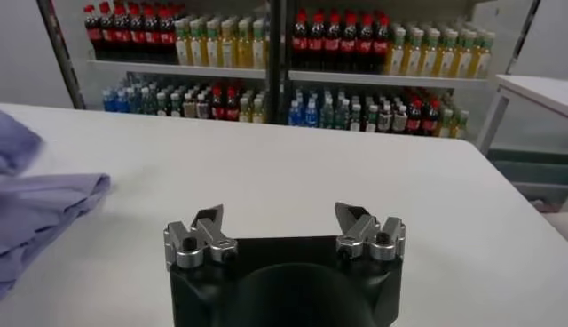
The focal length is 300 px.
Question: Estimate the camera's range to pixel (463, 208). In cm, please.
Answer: Approximately 41.8 centimetres.

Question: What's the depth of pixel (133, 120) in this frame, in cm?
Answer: I'd say 65.5 centimetres.

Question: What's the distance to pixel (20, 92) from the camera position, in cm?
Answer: 221.9 centimetres or so.

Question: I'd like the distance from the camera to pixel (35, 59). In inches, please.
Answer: The camera is 82.4 inches from pixel (35, 59).

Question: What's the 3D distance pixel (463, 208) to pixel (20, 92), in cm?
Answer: Roughly 296.9 centimetres.

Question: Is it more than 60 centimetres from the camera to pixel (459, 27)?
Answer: yes

